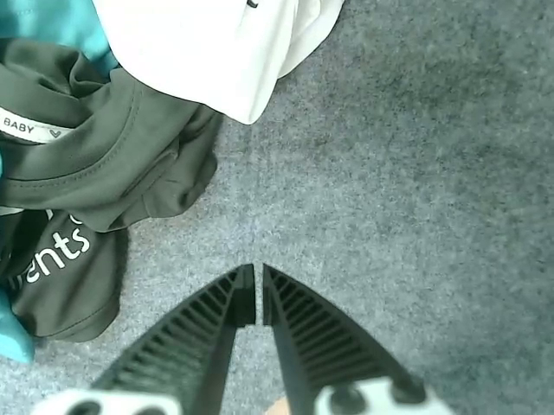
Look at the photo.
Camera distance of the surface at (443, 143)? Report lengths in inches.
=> 8.8
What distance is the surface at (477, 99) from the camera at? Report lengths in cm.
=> 21.7
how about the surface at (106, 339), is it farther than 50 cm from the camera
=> No
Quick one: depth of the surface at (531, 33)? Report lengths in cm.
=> 20.8
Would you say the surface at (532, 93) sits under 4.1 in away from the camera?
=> No
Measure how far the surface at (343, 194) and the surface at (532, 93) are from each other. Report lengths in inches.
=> 4.5
